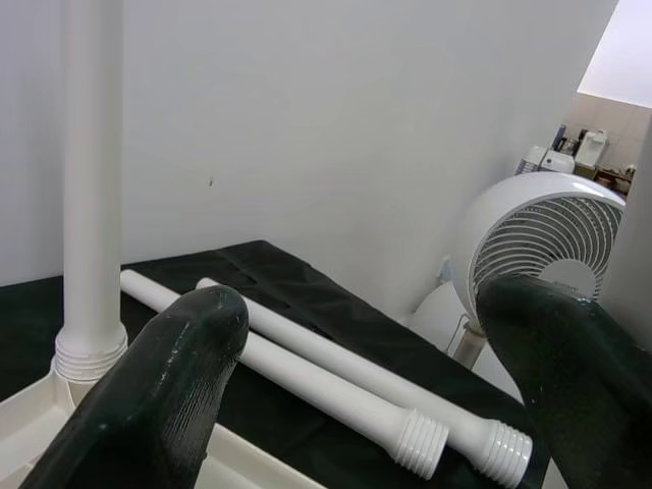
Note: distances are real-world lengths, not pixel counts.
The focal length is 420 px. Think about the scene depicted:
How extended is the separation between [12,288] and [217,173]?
11.12 inches

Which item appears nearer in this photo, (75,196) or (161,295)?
(75,196)

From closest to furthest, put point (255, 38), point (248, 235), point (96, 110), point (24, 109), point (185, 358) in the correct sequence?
point (185, 358) < point (96, 110) < point (24, 109) < point (255, 38) < point (248, 235)

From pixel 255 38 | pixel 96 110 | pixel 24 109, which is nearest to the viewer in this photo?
pixel 96 110

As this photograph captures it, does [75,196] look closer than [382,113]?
Yes

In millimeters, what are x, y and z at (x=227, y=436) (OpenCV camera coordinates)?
(-79, 149, 322)

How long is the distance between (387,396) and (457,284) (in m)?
0.305

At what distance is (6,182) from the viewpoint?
39.1cm

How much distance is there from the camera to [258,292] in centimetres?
56.7

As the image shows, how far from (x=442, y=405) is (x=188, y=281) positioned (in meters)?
0.350

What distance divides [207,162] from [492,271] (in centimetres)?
44.7

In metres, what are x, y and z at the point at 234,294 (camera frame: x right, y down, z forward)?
(-0.022, 0.011, 0.095)

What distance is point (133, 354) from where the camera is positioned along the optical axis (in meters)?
0.067

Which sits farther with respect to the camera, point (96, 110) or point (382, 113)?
point (382, 113)

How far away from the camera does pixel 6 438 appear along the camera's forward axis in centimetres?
27.2

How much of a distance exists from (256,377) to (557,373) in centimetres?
38.3

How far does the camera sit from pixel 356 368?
432 millimetres

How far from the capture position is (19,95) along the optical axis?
1.224 feet

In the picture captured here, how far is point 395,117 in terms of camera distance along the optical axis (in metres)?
0.857

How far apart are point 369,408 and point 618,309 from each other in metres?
0.336

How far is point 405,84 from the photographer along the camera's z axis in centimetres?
83.8

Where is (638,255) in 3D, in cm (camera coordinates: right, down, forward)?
(5.7, 0.1, 7.5)

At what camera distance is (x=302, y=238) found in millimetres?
812
